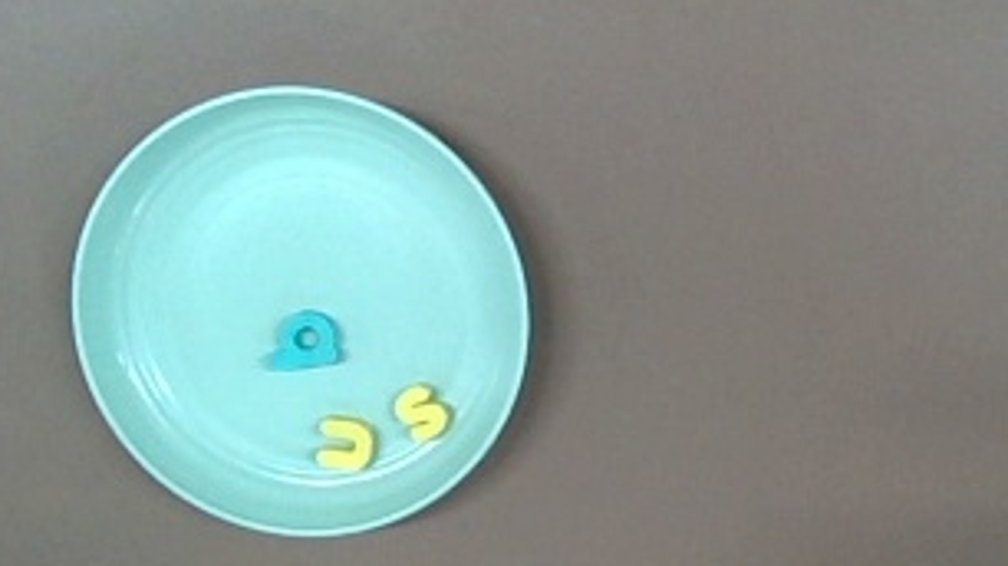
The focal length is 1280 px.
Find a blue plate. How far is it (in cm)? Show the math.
Pixel: (281, 215)
Endpoints: (74, 312), (528, 312)
Apparent size = 528 − 74 = 454 px
Actual size ≈ 19.8 cm
Depth = focal length × actual size / apparent size = 1280 × 19.8 / 454 = 55.8 cm
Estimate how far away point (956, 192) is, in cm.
56.8
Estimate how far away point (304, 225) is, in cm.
56.5
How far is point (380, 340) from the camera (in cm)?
57.6
